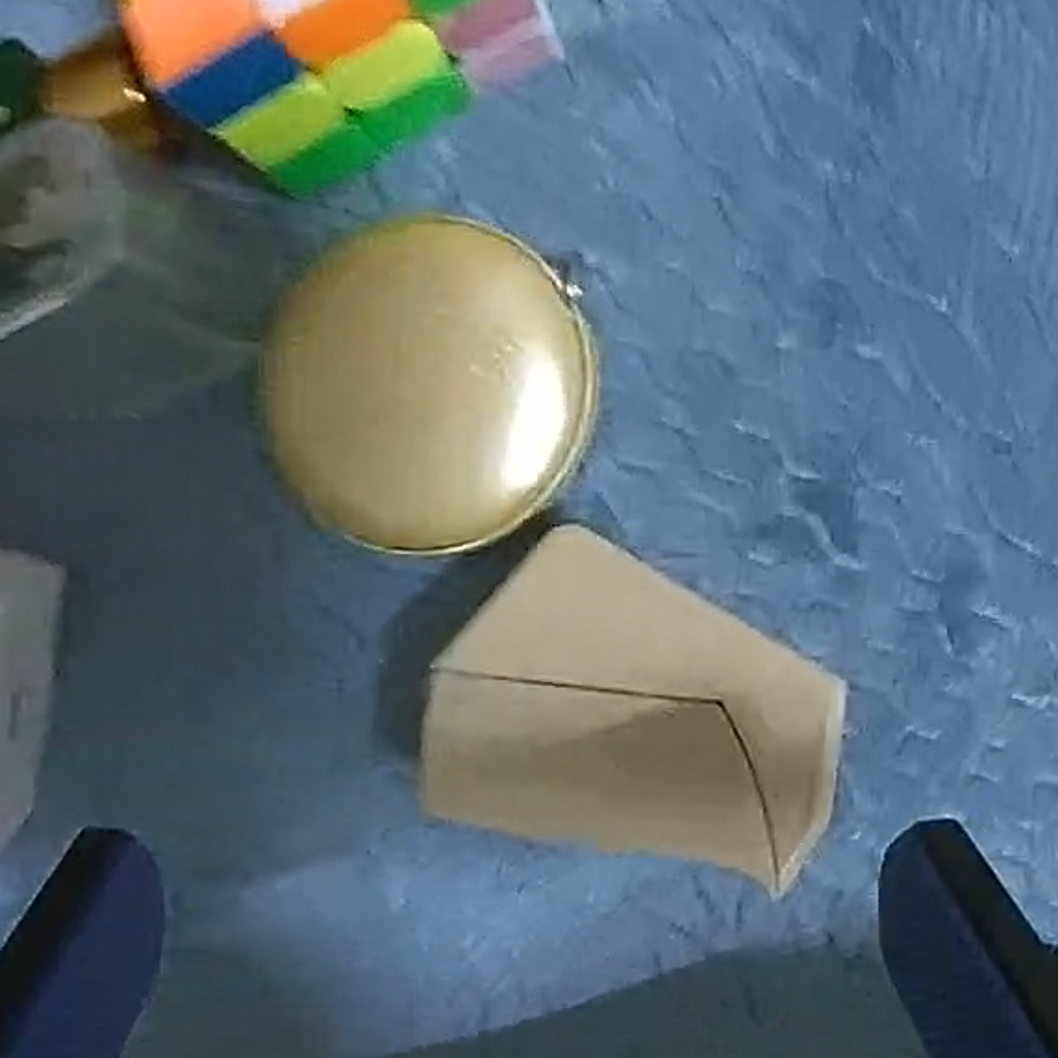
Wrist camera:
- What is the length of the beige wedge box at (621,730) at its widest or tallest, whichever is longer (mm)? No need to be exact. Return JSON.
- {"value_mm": 58}
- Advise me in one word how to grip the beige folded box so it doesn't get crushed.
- Gently
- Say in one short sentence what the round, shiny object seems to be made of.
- It seems to be made of gold-coloured metal.
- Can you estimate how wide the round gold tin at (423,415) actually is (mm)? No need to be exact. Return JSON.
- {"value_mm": 54}
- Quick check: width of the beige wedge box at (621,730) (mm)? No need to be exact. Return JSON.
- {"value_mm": 39}
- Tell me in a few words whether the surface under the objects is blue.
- Yes, it's blue.
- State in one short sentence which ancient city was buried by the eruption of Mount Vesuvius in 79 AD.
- The Roman city of Pompeii was buried by that eruption.
